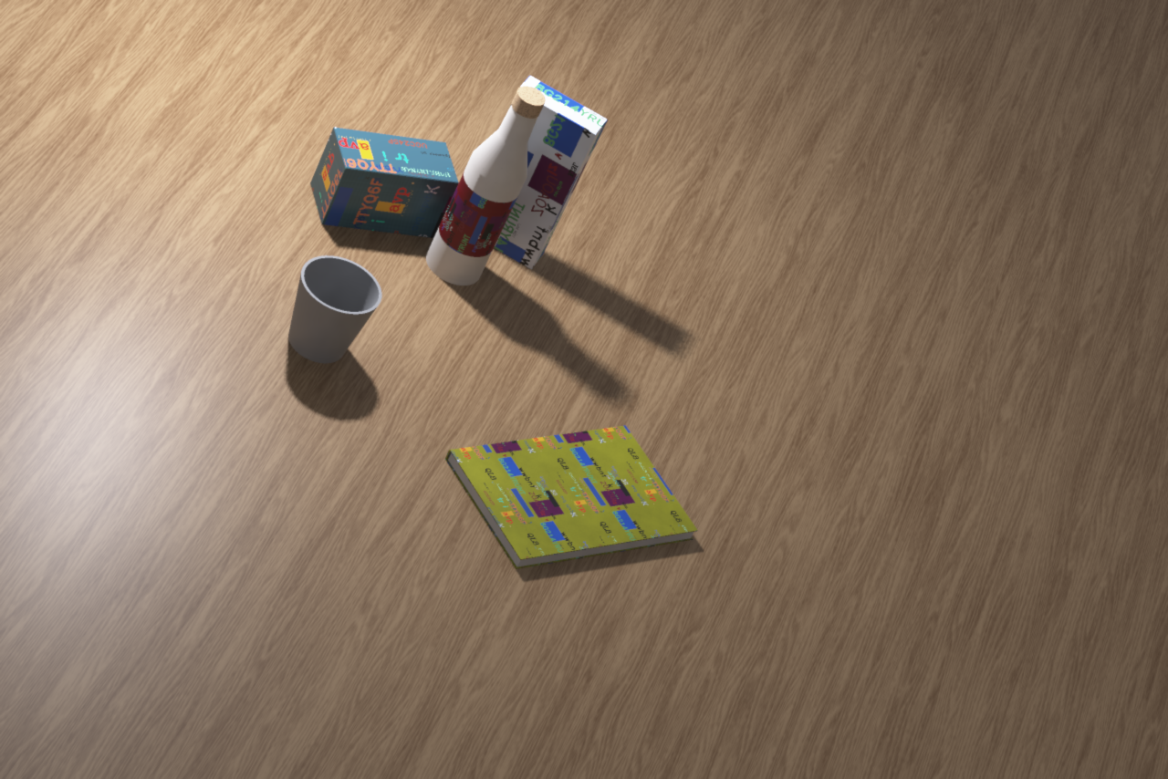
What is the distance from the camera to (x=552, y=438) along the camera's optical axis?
3252mm

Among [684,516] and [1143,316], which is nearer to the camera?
[684,516]

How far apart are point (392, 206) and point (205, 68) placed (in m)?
0.280

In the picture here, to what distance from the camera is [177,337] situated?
3.177 metres

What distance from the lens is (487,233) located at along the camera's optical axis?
335.4cm

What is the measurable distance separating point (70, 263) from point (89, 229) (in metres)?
0.060

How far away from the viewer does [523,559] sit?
311.2cm

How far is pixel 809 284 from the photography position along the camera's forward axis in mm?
3628

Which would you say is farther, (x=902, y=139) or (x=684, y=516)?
(x=902, y=139)

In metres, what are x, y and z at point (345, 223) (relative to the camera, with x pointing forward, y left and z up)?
(3.392, 0.245, 0.170)

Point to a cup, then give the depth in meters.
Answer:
(331, 307), 3.168 meters

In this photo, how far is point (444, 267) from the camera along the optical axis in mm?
3385

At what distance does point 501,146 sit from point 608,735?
0.641 meters

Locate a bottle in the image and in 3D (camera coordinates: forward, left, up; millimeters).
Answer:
(485, 194), at (3320, 98, 195)

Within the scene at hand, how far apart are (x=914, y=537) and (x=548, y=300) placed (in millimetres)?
450

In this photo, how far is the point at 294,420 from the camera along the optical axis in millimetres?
3151

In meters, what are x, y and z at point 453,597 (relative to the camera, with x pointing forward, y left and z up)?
(3.055, 0.121, -0.192)

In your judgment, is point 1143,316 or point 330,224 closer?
point 330,224

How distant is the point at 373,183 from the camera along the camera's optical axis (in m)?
3.362
